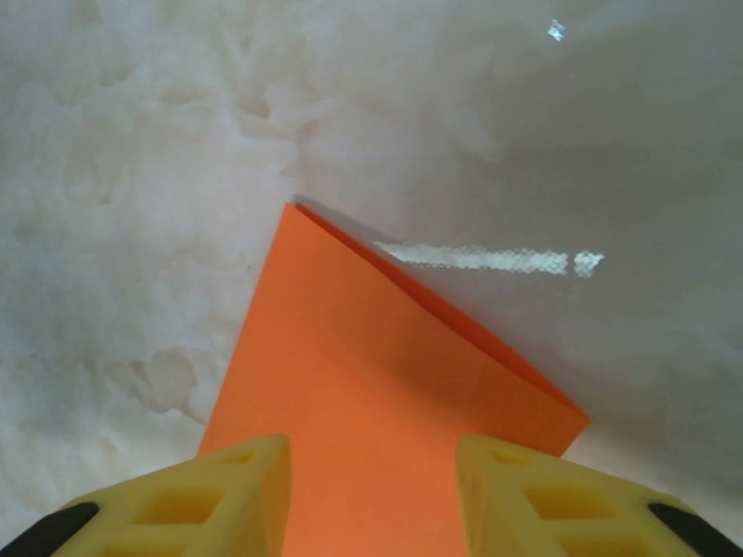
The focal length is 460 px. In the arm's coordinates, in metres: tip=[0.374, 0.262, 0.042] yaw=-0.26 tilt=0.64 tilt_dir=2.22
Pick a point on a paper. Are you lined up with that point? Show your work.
Paper: pixel (372, 395)
Where the gripper would land if lowered straight down: (428, 414)
Offset right in the picture ≈ -0.016 m
Offset up in the picture ≈ 0.003 m
Picture right, in the arm's axes = (cos(yaw), sin(yaw)) = (cos(-0.26), sin(-0.26)) = (0.966, -0.257)
Picture up, in the arm's axes = (-sin(yaw), cos(yaw)) = (0.257, 0.966)
Move = offset right * picture right + offset up * picture up = -0.016 * (0.966, -0.257) + 0.003 * (0.257, 0.966) = (-0.015, 0.007) m
Goal = tip + move = (0.374, 0.262) + (-0.015, 0.007) = (0.359, 0.269) m
Length of the move = sqrt((-0.015)^2 + 0.007^2) = 0.017 m
Lined up (within 0.02 m)? 0.017 < 0.02, so yes
